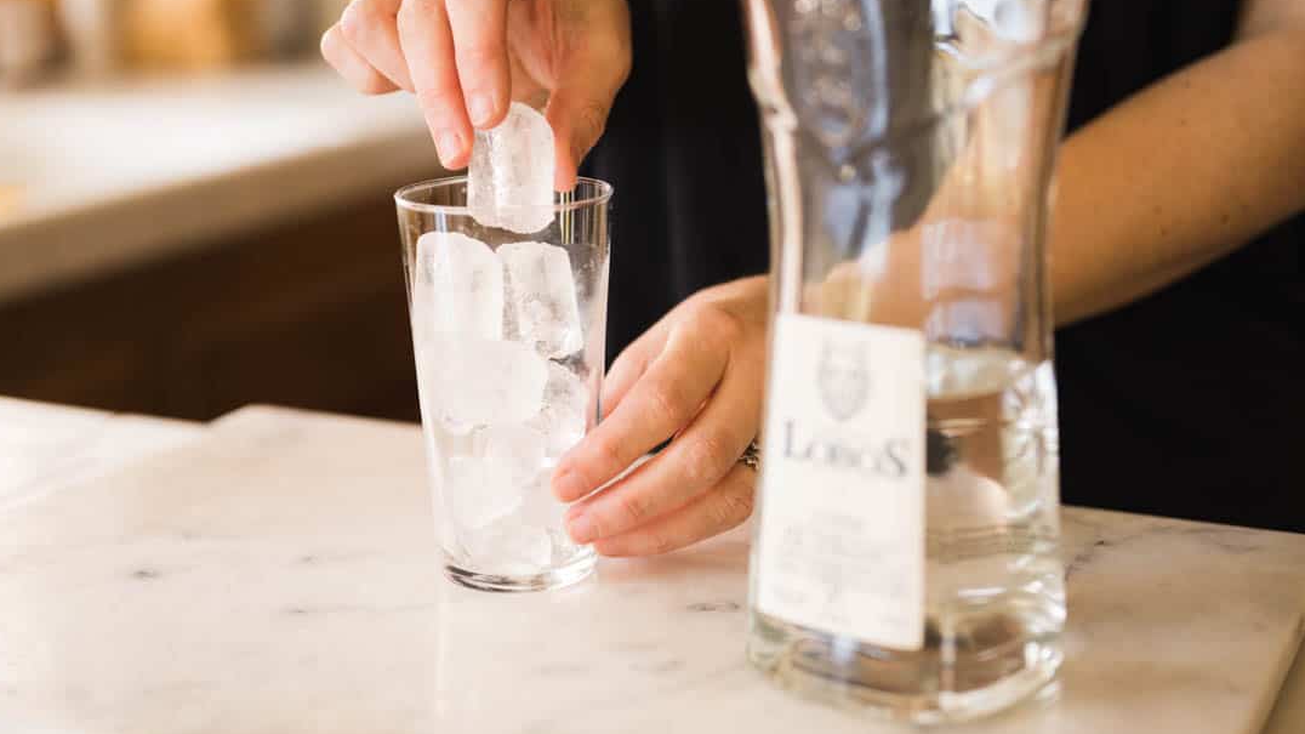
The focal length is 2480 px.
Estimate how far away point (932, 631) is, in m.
0.688
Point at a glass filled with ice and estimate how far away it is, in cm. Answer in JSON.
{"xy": [505, 354], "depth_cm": 78.2}
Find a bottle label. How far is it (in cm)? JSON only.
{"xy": [843, 481], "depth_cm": 68.6}
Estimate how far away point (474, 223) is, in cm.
77.3
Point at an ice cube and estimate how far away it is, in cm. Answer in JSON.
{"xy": [514, 174], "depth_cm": 79.7}
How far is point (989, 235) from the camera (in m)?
0.692
